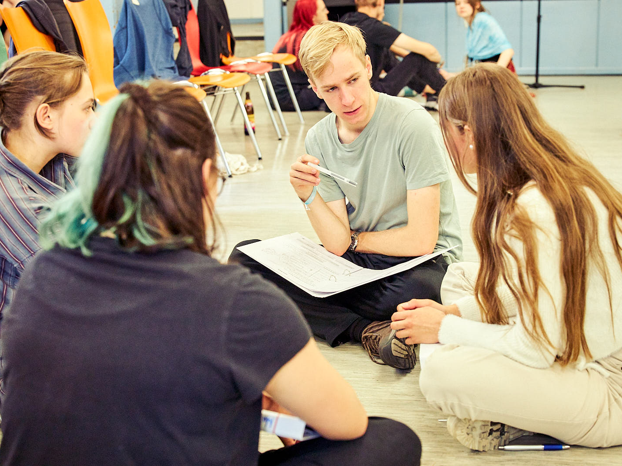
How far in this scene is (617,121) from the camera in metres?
5.04

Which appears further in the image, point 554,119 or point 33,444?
point 554,119

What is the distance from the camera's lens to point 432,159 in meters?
1.76

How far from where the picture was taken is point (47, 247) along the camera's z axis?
819mm

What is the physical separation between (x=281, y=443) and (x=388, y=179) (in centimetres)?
81

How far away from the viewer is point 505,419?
1301 millimetres

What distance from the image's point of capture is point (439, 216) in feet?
6.03

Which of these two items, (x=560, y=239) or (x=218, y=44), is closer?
(x=560, y=239)

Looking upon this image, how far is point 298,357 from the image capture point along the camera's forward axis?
78 centimetres

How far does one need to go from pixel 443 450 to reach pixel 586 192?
63cm

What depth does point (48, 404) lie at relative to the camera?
0.75m

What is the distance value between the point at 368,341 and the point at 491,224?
0.67 meters

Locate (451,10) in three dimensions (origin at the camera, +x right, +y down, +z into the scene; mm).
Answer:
(1823, -2888, 8128)

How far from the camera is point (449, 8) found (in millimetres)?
8120

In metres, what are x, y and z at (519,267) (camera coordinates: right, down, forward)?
(0.40, 0.07, 1.20)

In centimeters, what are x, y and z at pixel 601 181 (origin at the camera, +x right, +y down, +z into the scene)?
(57, -10, 122)

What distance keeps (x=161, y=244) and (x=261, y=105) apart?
649 cm

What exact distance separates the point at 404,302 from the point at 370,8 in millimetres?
4247

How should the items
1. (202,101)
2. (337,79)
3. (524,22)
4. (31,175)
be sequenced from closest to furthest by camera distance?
(31,175)
(337,79)
(202,101)
(524,22)

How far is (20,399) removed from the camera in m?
0.76

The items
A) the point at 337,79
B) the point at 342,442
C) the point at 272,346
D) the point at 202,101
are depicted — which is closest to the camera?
the point at 272,346

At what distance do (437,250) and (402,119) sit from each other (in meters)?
0.41

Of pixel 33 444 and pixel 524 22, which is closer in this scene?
pixel 33 444
